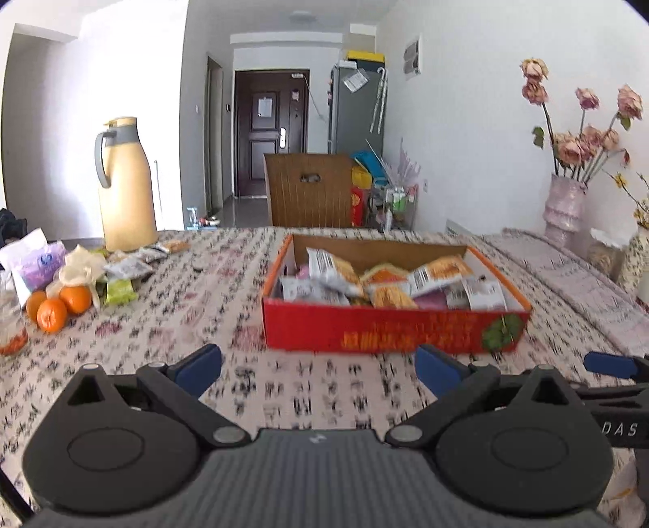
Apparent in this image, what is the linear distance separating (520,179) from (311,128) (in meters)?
3.907

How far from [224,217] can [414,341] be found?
348.7 cm

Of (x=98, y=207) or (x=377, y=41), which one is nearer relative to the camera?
(x=98, y=207)

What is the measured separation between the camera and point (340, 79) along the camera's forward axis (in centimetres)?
258.7

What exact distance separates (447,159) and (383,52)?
1.950m

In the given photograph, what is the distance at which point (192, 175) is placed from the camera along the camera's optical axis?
2.801 m

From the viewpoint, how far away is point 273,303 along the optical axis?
1.005 feet

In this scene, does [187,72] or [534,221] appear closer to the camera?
[534,221]

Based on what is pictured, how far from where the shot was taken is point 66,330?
12.55 inches

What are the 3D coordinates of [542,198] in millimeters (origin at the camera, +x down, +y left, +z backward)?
(-264, -808, -853)

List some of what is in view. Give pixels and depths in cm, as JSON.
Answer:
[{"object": "tan thermos jug", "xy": [126, 187], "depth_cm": 54.1}, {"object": "wooden chair", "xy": [310, 191], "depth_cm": 124.8}, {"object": "red cardboard box", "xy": [390, 331], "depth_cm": 31.5}]

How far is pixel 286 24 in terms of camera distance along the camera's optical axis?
308.0 centimetres

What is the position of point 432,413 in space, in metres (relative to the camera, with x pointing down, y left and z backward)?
(0.035, -0.028, -0.066)

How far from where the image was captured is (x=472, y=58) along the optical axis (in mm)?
1124

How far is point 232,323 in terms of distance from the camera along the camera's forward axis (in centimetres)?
38.3

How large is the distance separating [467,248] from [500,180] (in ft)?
2.894

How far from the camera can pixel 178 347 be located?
0.327 metres

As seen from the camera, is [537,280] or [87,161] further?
[87,161]
